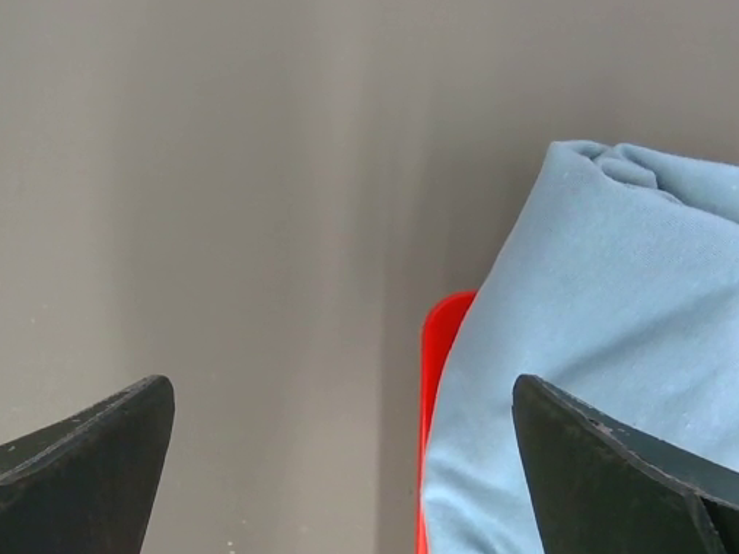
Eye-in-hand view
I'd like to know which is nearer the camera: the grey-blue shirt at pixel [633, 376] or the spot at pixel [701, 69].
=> the grey-blue shirt at pixel [633, 376]
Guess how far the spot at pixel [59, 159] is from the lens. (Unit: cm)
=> 31.3 centimeters
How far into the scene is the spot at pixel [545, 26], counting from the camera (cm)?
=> 31.7 centimeters
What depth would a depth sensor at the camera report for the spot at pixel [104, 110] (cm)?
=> 31.4 centimeters
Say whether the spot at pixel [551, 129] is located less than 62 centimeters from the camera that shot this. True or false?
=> true
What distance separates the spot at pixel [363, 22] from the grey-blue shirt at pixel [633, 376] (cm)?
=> 23.2 centimeters
